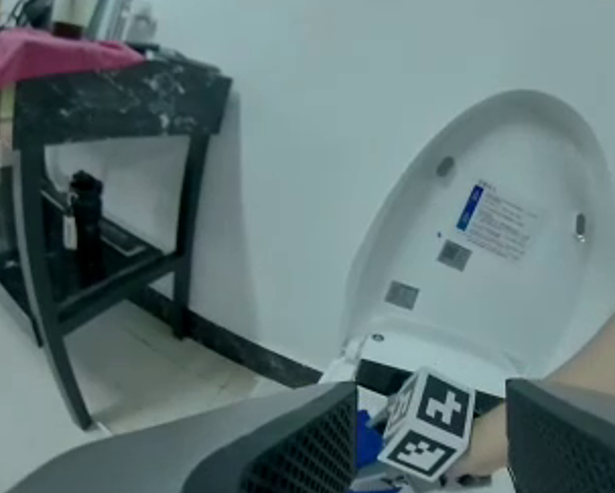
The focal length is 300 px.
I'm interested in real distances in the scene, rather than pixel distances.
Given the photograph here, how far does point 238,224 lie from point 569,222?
0.84 m

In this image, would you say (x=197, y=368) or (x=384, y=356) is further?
(x=197, y=368)

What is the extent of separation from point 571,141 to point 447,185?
235 millimetres

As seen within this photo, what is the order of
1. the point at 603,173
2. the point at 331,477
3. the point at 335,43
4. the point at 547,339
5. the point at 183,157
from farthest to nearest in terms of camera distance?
the point at 183,157, the point at 335,43, the point at 547,339, the point at 603,173, the point at 331,477

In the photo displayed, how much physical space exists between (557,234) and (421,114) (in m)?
0.38

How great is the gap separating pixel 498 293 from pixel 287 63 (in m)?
0.72

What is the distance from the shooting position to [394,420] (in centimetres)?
28.3

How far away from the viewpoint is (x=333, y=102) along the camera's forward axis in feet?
2.29

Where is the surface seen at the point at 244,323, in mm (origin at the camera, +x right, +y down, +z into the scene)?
(-213, 251, 1062)

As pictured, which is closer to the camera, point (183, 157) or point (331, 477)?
point (331, 477)

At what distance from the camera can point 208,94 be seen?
0.74 metres

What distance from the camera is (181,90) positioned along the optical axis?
26.28 inches

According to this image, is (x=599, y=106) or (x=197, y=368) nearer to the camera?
(x=599, y=106)

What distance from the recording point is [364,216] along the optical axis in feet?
2.44

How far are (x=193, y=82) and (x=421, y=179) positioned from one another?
565mm

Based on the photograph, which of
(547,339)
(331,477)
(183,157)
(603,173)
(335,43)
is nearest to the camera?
(331,477)

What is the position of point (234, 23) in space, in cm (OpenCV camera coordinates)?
(-24.2, -59.2, 77.2)

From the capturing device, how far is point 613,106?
0.35 meters

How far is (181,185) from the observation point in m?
0.96

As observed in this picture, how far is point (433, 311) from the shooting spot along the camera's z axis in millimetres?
490

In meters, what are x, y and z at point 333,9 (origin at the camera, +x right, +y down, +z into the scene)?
(0.019, -0.558, 0.632)

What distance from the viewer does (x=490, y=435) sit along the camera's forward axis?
0.772 feet

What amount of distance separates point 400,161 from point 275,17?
0.51 m
